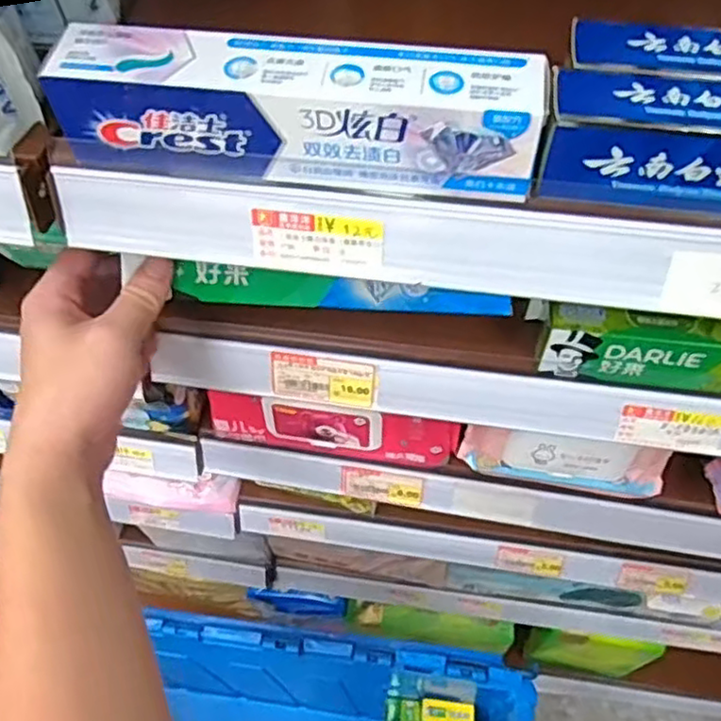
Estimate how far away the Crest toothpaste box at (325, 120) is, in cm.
30.9
